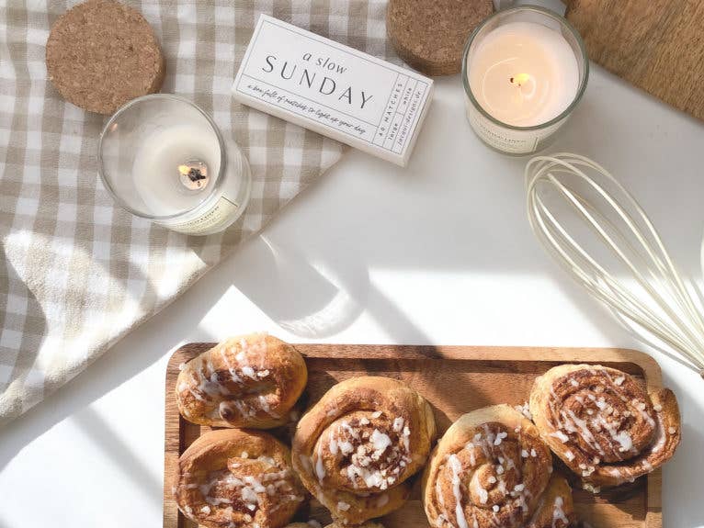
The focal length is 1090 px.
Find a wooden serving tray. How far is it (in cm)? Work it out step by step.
Location: (407, 523)
Edges: (166, 448), (660, 505)
Apparent size = √((660 − 166)² + (505 − 448)²) = 497 px
Actual size ≈ 29.1 cm
Depth = focal length × actual size / apparent size = 1090 × 29.1 / 497 = 63.8 cm
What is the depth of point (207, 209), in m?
0.612
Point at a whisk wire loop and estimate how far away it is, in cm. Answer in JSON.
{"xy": [629, 246], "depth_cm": 64.4}
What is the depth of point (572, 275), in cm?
64.2
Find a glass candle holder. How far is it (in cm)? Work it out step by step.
Location: (173, 165)
Edges: (107, 122), (241, 212)
Apparent size = √((241 − 107)² + (212 − 122)²) = 161 px
Actual size ≈ 9.3 cm
Depth = focal length × actual size / apparent size = 1090 × 9.3 / 161 = 63.0 cm
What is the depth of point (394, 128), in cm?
63.6
